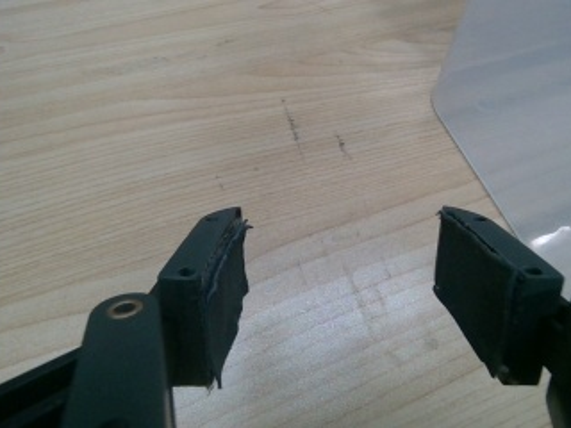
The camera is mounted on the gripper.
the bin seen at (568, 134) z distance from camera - 5.1 in
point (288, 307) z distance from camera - 6.3 in
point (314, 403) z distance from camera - 5.6 in
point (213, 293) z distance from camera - 3.0 in
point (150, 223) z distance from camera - 7.1 in
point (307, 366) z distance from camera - 5.9 in
